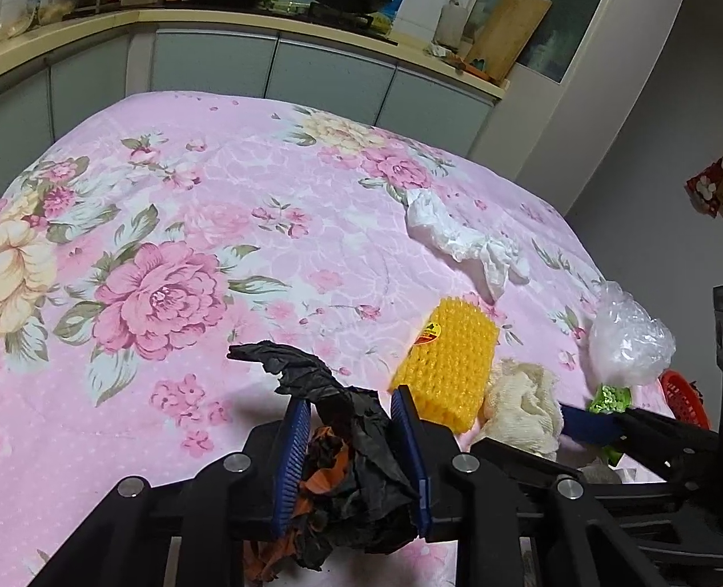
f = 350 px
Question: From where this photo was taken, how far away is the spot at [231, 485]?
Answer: 6.2 cm

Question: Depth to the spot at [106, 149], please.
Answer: 22.4 cm

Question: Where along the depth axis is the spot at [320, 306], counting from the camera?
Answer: 19.7 cm

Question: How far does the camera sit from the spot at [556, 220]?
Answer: 46.4 cm

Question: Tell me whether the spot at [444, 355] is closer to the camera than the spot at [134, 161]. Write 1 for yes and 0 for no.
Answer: 1

